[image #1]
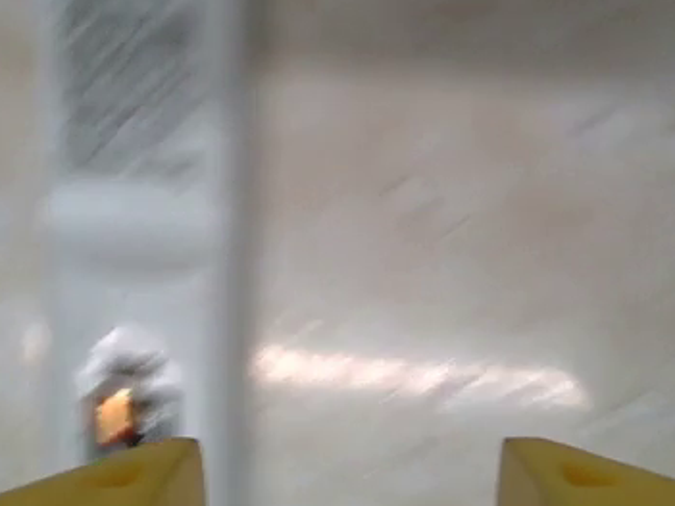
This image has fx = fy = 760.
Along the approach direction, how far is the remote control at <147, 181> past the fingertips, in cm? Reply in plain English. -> The remaining forward travel before the fingers are even with the remote control at <147, 181> is 8.6 cm.
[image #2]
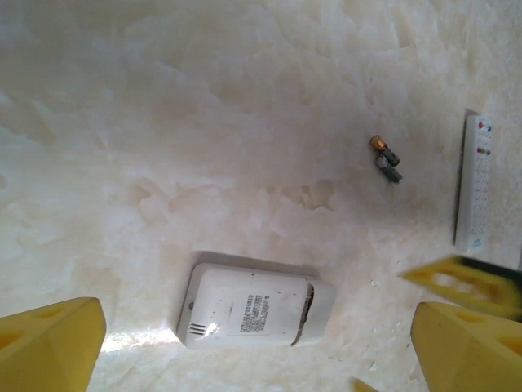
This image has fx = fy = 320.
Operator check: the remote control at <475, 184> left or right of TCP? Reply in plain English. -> From the hand's current position, the remote control at <475, 184> is to the right.
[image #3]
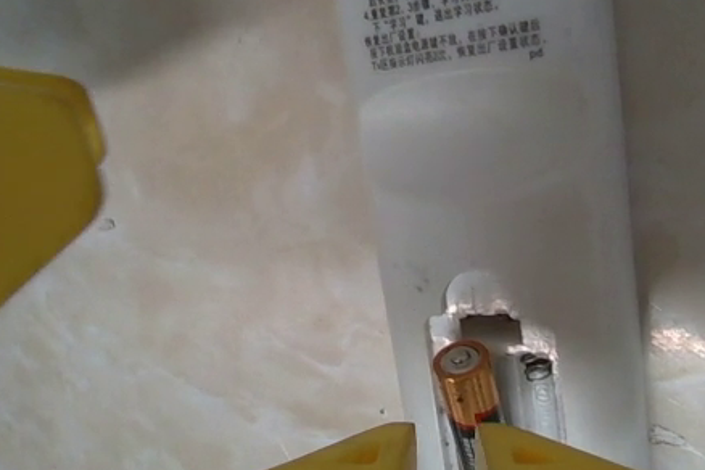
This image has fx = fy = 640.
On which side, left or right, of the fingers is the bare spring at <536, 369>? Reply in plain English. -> In this image, the bare spring at <536, 369> sits on the gripper's right.
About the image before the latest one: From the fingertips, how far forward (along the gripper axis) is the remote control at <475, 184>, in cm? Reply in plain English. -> The forward distance from the fingertips along the approach axis to the remote control at <475, 184> is 31.3 cm.
